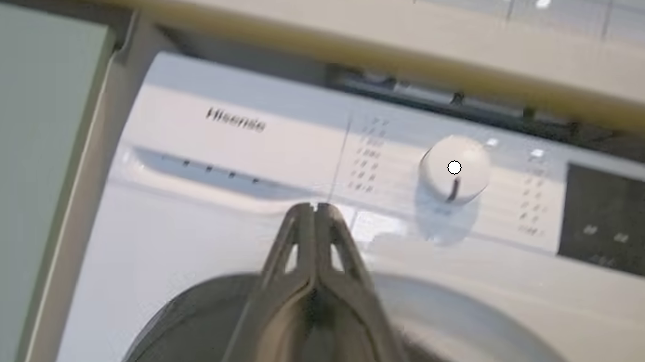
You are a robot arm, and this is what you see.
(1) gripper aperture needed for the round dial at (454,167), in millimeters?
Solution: 55 mm
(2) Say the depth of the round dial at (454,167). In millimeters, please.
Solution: 357 mm
